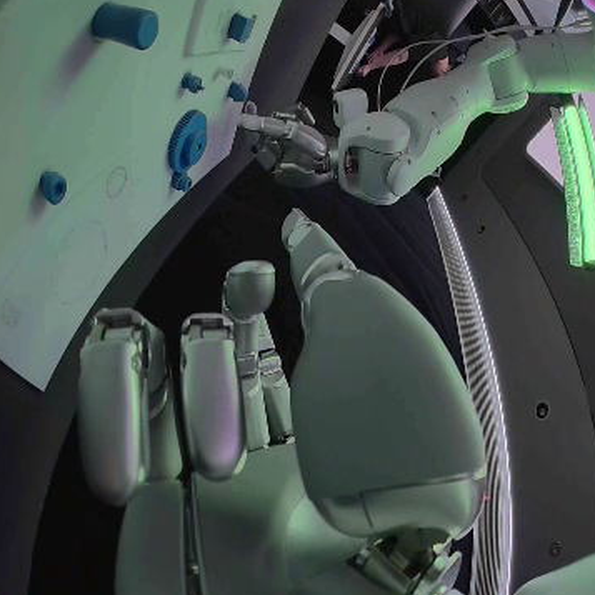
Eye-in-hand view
Seen from the camera, of the spot at pixel [504, 380] and the spot at pixel [195, 184] the further one is the spot at pixel [504, 380].
The spot at pixel [425, 214] sits 2.48 m from the camera.
From the camera's viewpoint, the closer of the spot at pixel [477, 352] and the spot at pixel [462, 249] is the spot at pixel [477, 352].
The estimated depth of the spot at pixel [224, 129] from the camera is 0.31 m.
The vector from the spot at pixel [425, 214] to the spot at pixel [462, 249] has a length of 0.71 m.
The estimated depth of the spot at pixel [477, 169] from the camera is 2.10 m.
